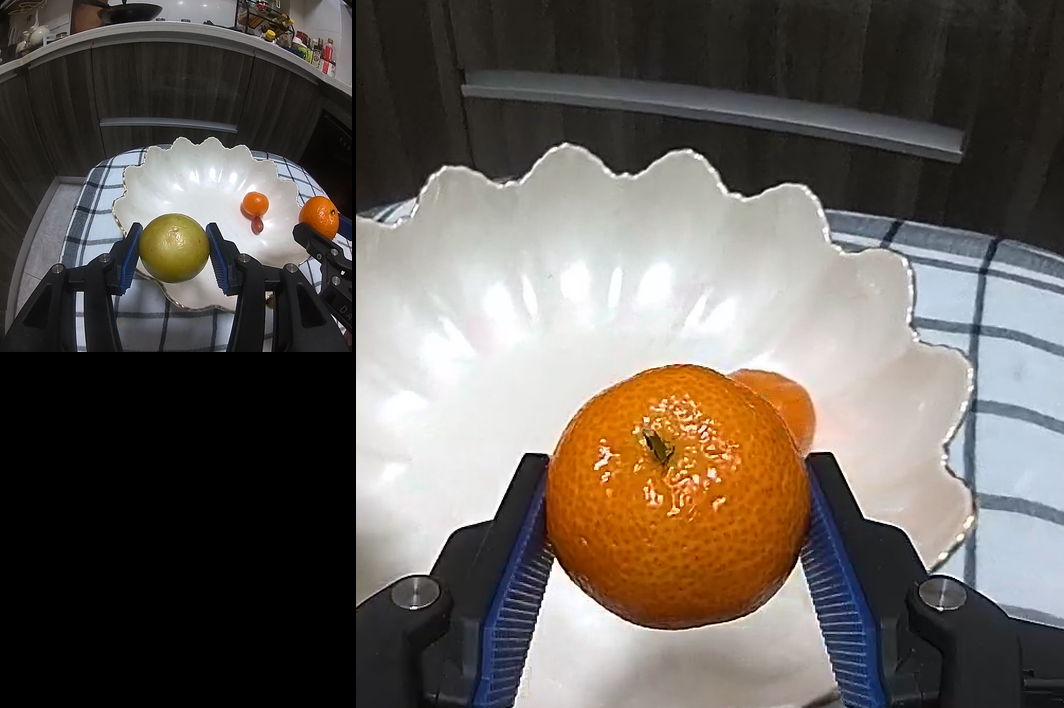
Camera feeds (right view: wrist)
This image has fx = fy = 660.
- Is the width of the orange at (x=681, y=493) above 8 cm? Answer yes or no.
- No
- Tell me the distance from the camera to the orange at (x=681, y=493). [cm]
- Roughly 9.2 cm.
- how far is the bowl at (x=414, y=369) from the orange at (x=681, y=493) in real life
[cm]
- Around 23.4 cm.
